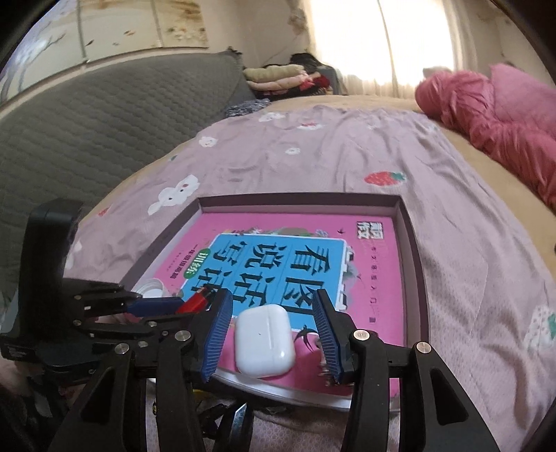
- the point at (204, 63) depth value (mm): 1021
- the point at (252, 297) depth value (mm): 196
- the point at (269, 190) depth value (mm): 368
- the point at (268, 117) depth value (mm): 808
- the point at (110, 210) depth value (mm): 439
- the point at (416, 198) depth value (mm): 257
